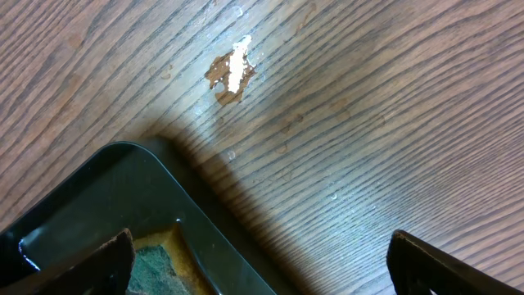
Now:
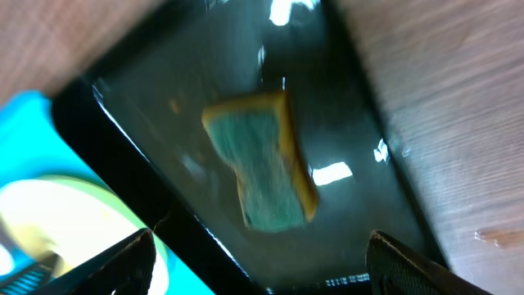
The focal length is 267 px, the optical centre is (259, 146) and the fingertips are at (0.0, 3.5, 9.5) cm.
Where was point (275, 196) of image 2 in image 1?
out of view
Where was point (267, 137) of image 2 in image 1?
[162, 271]
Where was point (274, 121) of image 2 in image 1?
[166, 256]
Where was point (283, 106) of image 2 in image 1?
[173, 242]
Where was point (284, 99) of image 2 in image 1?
[174, 235]
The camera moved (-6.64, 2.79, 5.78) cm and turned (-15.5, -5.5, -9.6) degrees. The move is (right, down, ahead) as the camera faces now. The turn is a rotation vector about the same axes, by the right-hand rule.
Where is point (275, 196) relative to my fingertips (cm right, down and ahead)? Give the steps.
In image 1: out of view, so can't triangulate
Depth ≈ 18.1 cm
Right of the camera = (x - centre x) × depth / focal length = (275 - 259) × 18.1 / 267 = 1.1 cm
Down from the camera = (y - centre y) × depth / focal length = (196 - 146) × 18.1 / 267 = 3.4 cm
From the fingertips = (right, down, depth) - fingertips = (1.1, 3.4, 18.1) - (0.0, 3.5, 9.5) = (1.1, -0.1, 8.6) cm
Is that point where the fingertips would close? no
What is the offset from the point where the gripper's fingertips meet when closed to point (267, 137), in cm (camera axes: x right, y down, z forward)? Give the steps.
In image 1: (162, 271)
Lens distortion: small
With the camera's turn undone = (162, 271) rotated by (15.5, 5.5, 9.6) degrees = (184, 175)
Parallax in x = 184 - 267 = -83 px
Pixels from centre = 184 - 259 = -75 px
Depth = (focal length × move right - pixels from centre × move ahead) / parallax = (267 × (-6.64) - (-75) × 5.78) / (-83) = (-1772.88 - (-433.5)) / (-83) = -1339.38 / (-83) = 16.1 cm
Right of the camera = (x - centre x) × depth / focal length = (267 - 259) × 16.1 / 267 = 0.5 cm
Down from the camera = (y - centre y) × depth / focal length = (137 - 146) × 16.1 / 267 = -0.5 cm
From the fingertips = (right, down, depth) - fingertips = (0.5, -0.5, 16.1) - (0.0, 3.5, 9.5) = (0.5, -4.0, 6.6) cm
Is that point where the fingertips would close? no
